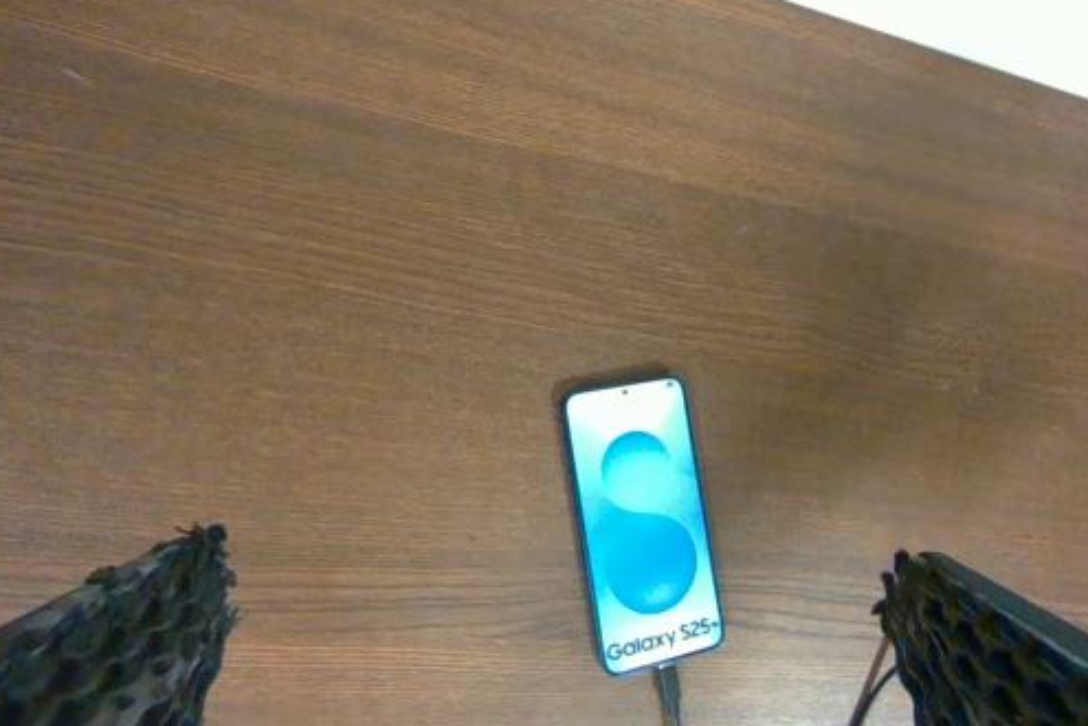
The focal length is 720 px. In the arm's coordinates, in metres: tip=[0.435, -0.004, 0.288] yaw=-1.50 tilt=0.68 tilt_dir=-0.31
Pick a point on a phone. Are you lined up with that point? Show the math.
Phone: pixel (647, 548)
Going straight down, the gripper lands at: (403, 482)
Error right in the image ~ 0.136 m
Error up in the image ~ -0.036 m
Image right, in the arm's axes = (cos(yaw), sin(yaw)) = (cos(-1.50), sin(-1.50)) = (0.071, -0.997)
Image up, in the arm's axes = (-sin(yaw), cos(yaw)) = (0.997, 0.071)
Move = error right * image right + error up * image up = 0.136 * (0.071, -0.997) + (-0.036) * (0.997, 0.071) = (-0.026, -0.138) m
Goal = tip + move = (0.435, -0.004) + (-0.026, -0.138) = (0.409, -0.142) m
Distance to move = sqrt((-0.026)**2 + (-0.138)**2) = 0.140 m
Lined up (within 0.02 m)? 0.140 >= 0.02, so no
